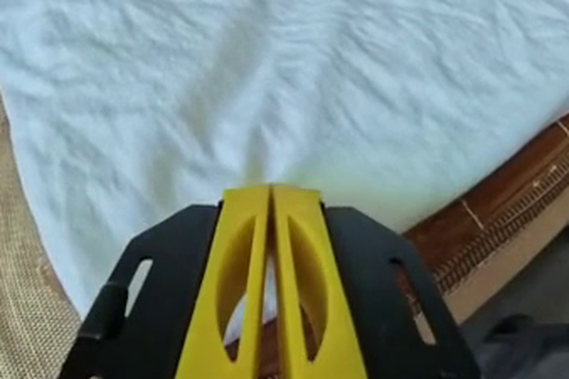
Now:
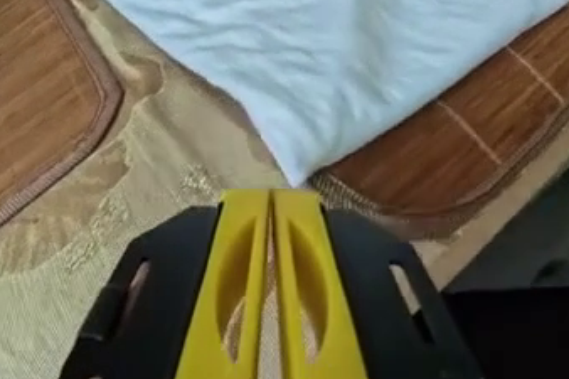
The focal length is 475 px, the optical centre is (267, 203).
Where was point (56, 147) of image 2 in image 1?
out of view
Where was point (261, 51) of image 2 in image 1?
[77, 125]
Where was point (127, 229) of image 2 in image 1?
out of view
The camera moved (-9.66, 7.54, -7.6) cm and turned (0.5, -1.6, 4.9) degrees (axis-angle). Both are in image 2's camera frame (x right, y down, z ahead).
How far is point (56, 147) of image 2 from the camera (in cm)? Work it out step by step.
Match in image 1: out of view, so can't triangulate
Depth by eye ≈ 35.9 cm
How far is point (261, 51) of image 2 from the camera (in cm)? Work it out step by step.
Match in image 1: (77, 125)
Lens distortion: too large to triangulate
Depth by eye ≈ 32.6 cm
